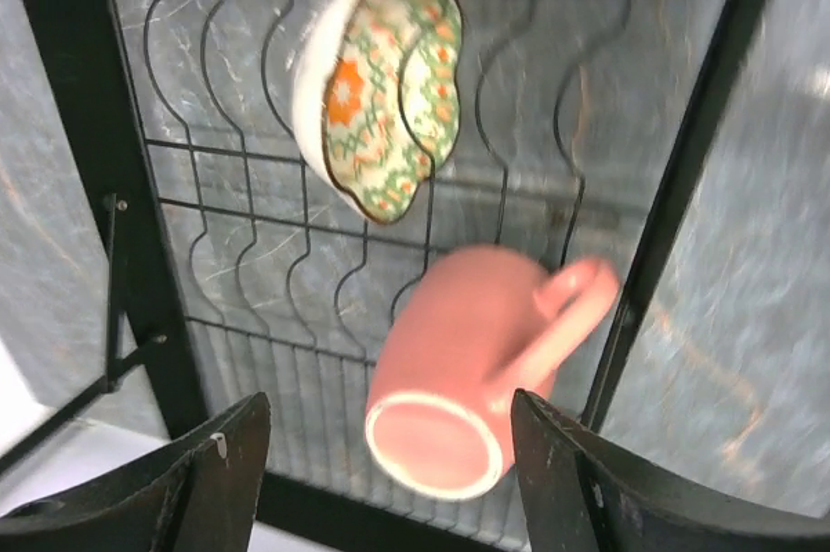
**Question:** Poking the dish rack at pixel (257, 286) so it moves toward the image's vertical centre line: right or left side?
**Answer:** left

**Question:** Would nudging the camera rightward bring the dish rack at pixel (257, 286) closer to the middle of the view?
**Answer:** no

